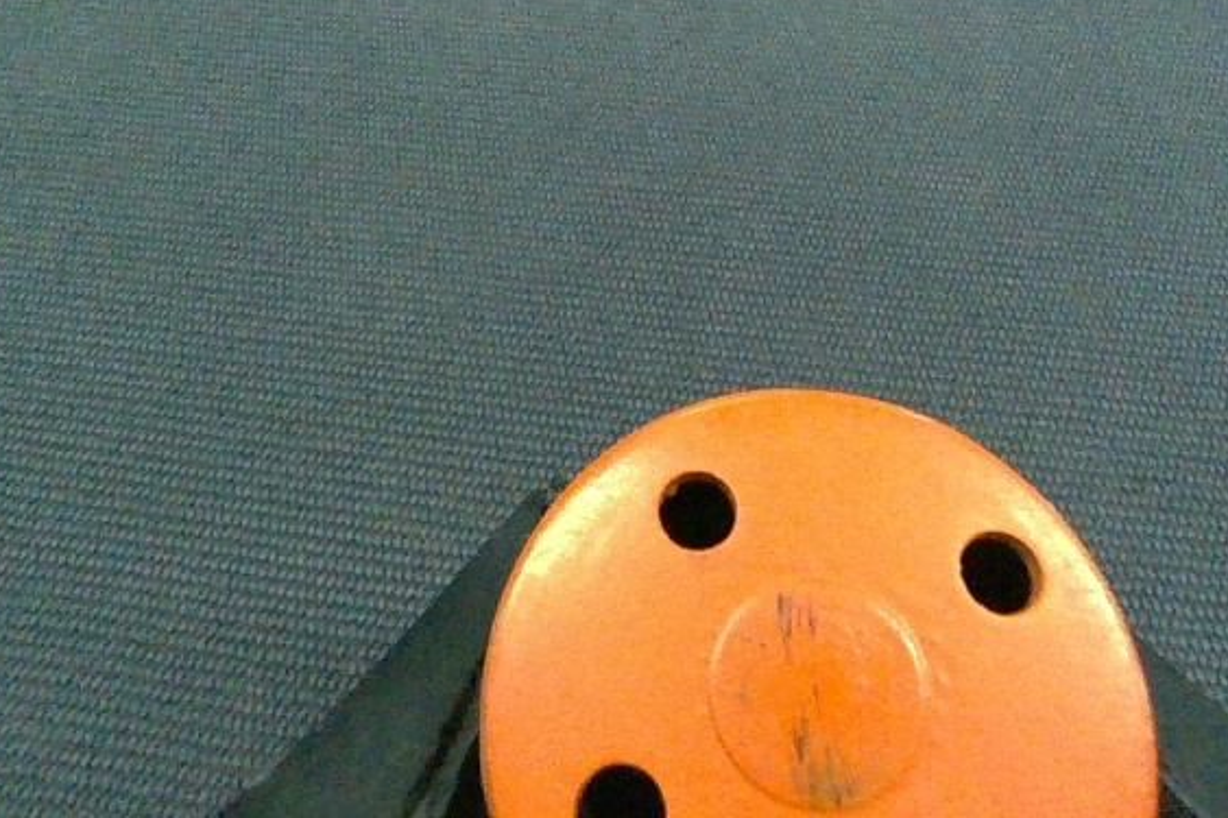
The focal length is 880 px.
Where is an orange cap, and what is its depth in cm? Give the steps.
Pixel: (810, 633)
Edges: (502, 604), (1115, 604)
Size in the image = 1115 − 502 = 613 px
Real size ≈ 4.8 cm
Distance = focal length × real size ÷ size in the image = 880 × 4.8 ÷ 613 = 6.9 cm
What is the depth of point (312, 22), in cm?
21.1
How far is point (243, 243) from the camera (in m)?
0.17
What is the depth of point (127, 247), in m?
0.17
